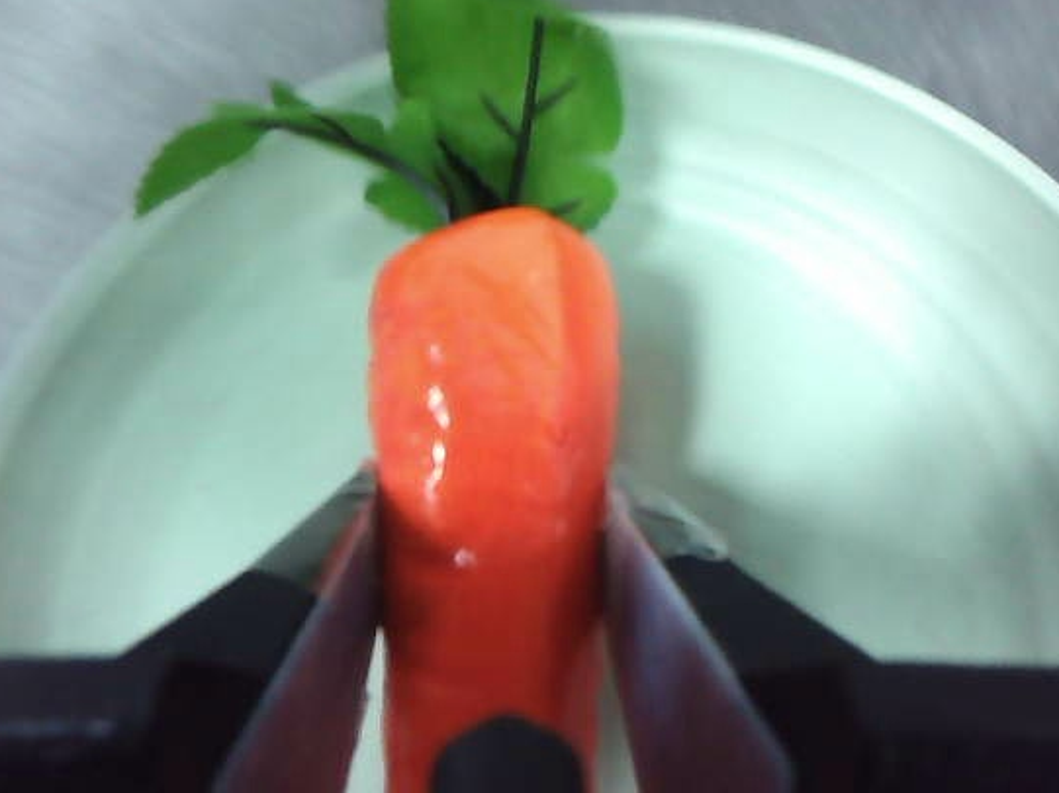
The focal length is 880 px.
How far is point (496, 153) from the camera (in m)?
0.149
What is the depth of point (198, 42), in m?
0.225
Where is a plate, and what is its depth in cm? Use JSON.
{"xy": [862, 292], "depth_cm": 15.3}
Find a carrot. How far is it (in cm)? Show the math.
Position in the image: (492, 318)
Edges: (494, 212), (494, 715)
Size in pixels = 715 - 212 = 503 px
Actual size ~ 6.8 cm
Distance from the camera = focal length * actual size / size in pixels = 880 * 6.8 / 503 = 11.9 cm
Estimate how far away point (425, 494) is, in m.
0.115
